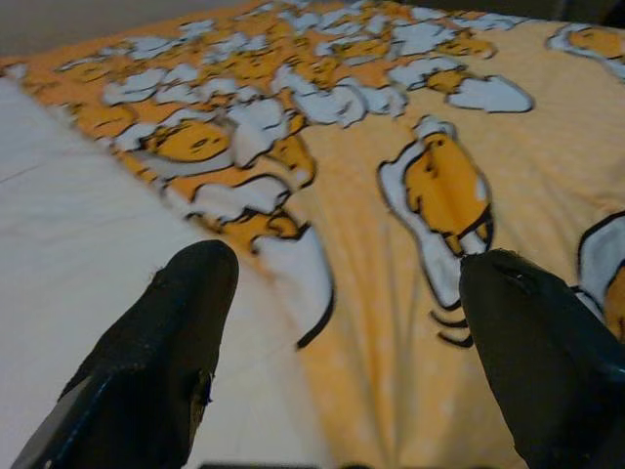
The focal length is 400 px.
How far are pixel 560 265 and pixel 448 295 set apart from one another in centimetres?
11.0

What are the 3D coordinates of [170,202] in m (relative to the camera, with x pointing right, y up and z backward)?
(-0.167, 0.039, -0.461)

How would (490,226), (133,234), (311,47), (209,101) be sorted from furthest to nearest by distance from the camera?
(311,47), (209,101), (133,234), (490,226)

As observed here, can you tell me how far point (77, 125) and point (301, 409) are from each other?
60.1 cm

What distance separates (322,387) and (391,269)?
0.362 ft

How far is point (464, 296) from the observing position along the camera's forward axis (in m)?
0.103

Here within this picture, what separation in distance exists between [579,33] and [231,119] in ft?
2.133

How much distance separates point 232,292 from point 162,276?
23 millimetres

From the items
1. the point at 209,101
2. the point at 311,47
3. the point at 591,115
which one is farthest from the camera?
the point at 311,47

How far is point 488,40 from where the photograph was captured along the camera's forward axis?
75.2cm

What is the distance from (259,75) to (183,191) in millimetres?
346

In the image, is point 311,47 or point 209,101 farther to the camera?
point 311,47

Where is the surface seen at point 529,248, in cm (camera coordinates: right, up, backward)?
(18.6, -1.0, -34.9)

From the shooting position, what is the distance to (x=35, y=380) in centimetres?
30.7

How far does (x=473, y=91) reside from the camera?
58.5cm

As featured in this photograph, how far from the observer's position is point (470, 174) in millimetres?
423

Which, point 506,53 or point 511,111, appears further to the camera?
point 506,53

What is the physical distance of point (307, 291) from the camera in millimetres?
341

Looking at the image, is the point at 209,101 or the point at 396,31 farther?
the point at 396,31

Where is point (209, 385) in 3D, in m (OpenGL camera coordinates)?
(-0.022, -0.031, -0.085)

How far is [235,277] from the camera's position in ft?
0.350

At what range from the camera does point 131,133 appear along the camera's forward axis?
0.588 m

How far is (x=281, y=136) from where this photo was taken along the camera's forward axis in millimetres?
527
